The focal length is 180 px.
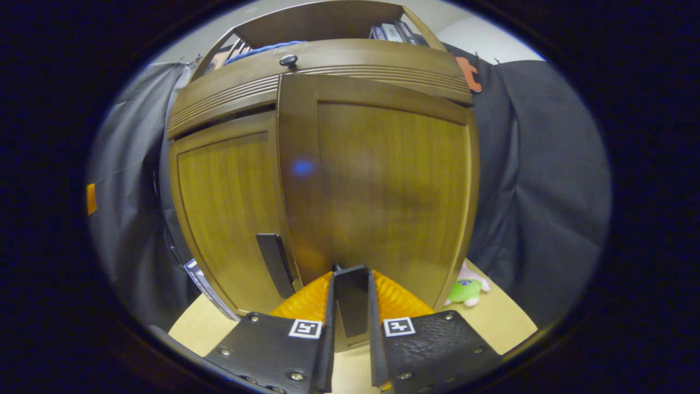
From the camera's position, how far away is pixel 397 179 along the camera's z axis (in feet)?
0.59

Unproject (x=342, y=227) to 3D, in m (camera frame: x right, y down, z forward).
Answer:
(-0.008, 0.030, 0.174)

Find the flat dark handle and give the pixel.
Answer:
[350, 303]

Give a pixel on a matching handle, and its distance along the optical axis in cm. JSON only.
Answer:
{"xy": [274, 262], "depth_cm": 21.4}

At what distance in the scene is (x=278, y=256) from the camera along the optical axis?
21.1 centimetres

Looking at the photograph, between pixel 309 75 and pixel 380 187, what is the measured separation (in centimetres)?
14.5

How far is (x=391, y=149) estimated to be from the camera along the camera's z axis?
168 millimetres

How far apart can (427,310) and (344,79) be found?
0.22 metres

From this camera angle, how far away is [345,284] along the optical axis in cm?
13.3

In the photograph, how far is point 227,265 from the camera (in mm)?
244

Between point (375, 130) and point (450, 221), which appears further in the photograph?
point (450, 221)

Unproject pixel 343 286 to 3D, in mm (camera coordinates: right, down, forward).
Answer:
(-6, 82, 132)

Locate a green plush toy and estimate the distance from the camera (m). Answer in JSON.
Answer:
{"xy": [467, 287], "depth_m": 0.391}

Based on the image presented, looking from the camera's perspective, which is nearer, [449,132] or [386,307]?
[386,307]

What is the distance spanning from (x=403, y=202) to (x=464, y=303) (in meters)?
0.54

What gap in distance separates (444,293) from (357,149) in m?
0.39

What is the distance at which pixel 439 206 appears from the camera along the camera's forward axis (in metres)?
0.21

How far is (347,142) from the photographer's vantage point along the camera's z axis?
0.15 m

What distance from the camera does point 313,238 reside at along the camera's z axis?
6.23 inches

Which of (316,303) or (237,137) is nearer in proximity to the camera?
(316,303)
